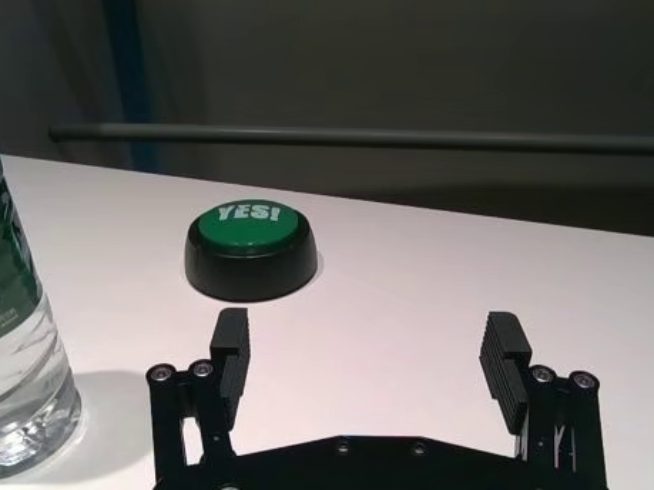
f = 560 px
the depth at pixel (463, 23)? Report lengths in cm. 80.4
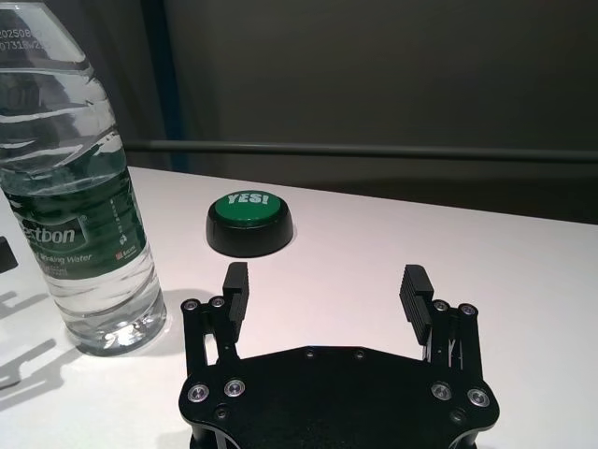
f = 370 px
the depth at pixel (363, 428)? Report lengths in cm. 9.1
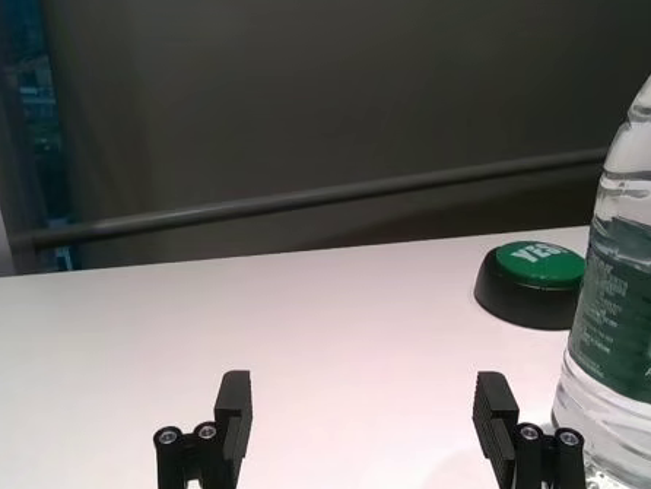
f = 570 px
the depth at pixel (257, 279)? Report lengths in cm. 47.4
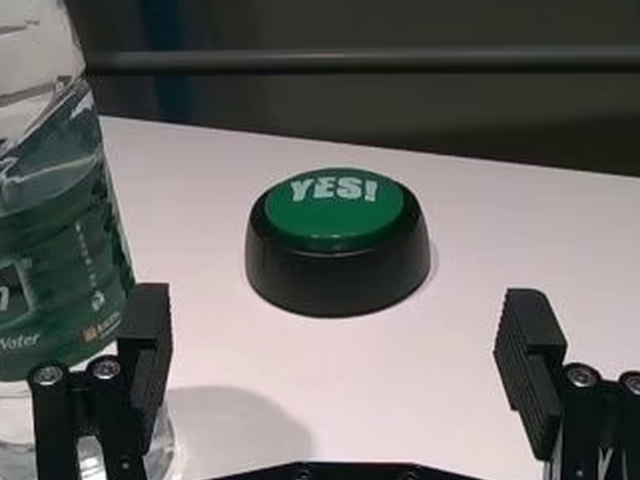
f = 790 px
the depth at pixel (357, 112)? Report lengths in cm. 97.4
